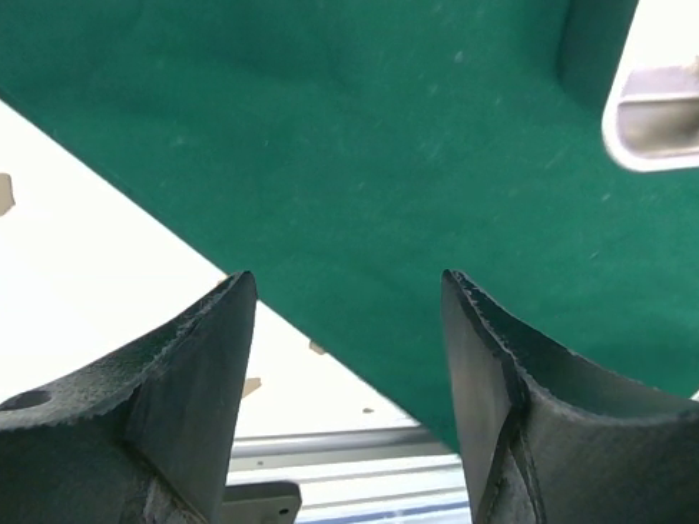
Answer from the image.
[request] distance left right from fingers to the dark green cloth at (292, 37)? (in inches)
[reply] Looks like 0.8 in left.
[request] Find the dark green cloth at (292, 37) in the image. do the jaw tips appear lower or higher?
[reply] The jaw tips are lower in the image.
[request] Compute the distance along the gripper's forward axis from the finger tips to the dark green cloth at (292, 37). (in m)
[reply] I'd say 0.081 m.
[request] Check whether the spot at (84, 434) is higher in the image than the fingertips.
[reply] No.
